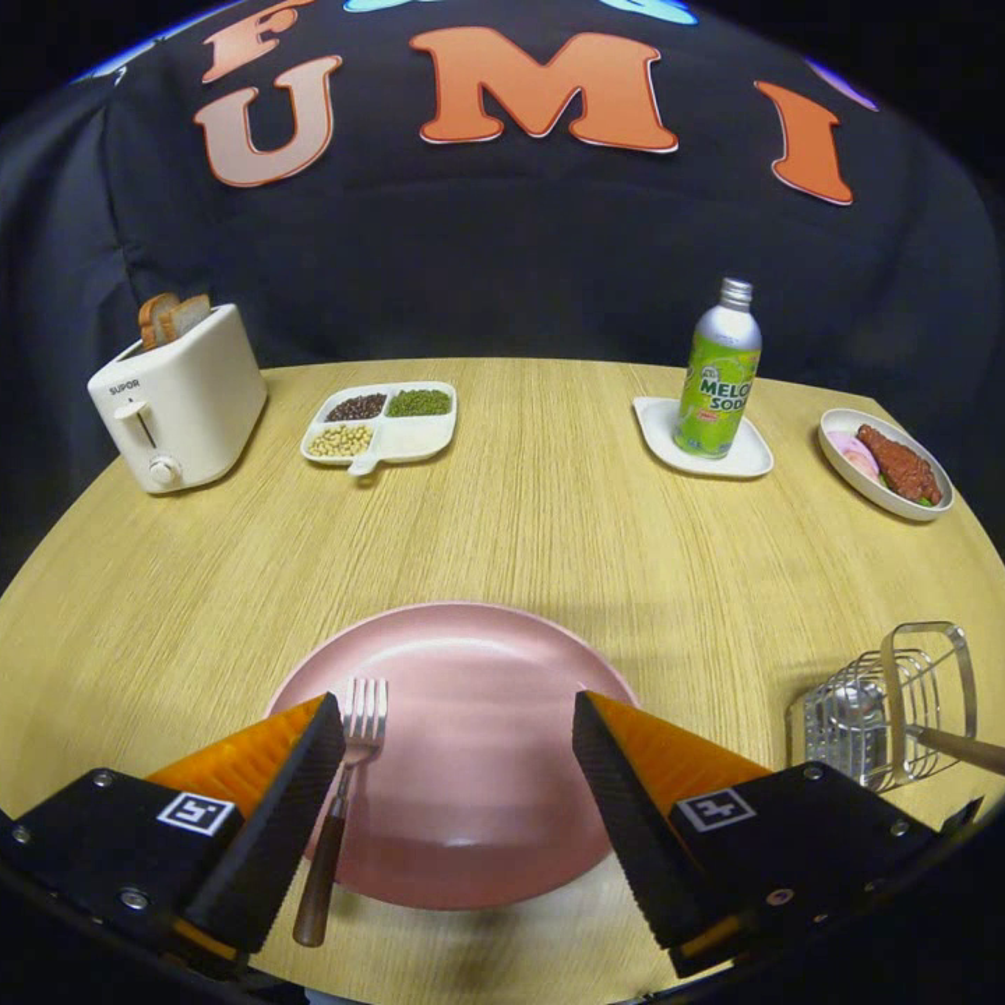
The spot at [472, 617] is 2 cm above the table.
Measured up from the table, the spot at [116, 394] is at 15 cm.
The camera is 26 cm above the table.
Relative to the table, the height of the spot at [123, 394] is 15 cm.
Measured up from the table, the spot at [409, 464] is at 0 cm.
